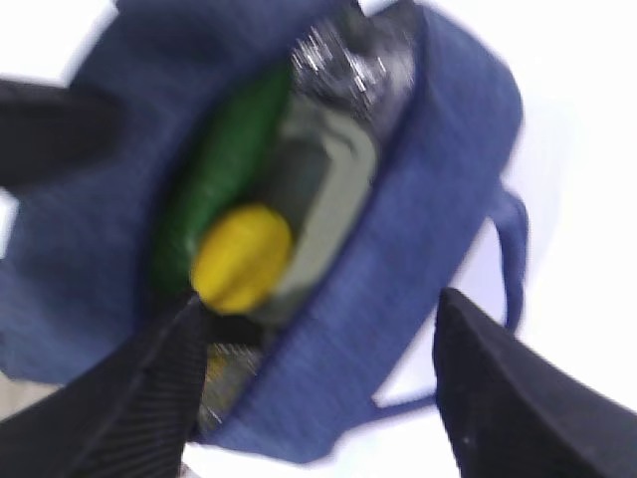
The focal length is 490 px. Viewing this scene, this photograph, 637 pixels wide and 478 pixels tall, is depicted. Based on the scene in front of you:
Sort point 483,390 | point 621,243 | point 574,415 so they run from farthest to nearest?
point 621,243, point 483,390, point 574,415

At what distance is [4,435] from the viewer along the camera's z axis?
66 millimetres

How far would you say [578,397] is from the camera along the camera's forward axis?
2.95 inches

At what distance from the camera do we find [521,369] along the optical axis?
0.08 metres

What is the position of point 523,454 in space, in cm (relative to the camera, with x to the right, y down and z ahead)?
(3.0, 3.5, 7.4)

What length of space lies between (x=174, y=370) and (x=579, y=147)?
32.5 centimetres

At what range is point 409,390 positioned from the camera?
0.35m

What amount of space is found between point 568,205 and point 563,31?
123 millimetres

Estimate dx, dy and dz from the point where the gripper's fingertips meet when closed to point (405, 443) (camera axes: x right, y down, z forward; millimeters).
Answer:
(64, 141, 246)

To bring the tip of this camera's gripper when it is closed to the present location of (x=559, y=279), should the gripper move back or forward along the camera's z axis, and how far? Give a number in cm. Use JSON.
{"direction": "forward", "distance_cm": 21.3}

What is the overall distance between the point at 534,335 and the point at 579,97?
0.546 ft

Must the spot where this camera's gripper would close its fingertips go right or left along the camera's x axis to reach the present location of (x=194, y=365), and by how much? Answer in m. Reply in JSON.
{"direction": "left", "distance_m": 0.027}

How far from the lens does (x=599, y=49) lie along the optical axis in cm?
33.6

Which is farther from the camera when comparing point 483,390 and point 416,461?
point 416,461

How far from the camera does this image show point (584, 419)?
0.07 metres

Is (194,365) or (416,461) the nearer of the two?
(194,365)

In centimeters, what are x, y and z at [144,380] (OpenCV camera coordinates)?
(-3.0, 2.7, 8.4)

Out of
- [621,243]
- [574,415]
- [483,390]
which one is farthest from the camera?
[621,243]

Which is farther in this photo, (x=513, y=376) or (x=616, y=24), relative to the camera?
(x=616, y=24)

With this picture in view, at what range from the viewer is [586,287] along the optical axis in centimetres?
32.7

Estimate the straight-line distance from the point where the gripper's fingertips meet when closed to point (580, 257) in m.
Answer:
0.27

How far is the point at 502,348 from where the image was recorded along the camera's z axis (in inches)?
3.56

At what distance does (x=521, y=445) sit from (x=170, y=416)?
0.210ft

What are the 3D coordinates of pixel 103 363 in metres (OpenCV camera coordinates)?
(-0.038, 0.025, 0.085)

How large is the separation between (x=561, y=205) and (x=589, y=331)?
0.09 metres

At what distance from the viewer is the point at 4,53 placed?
575mm

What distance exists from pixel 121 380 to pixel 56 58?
1.837 ft
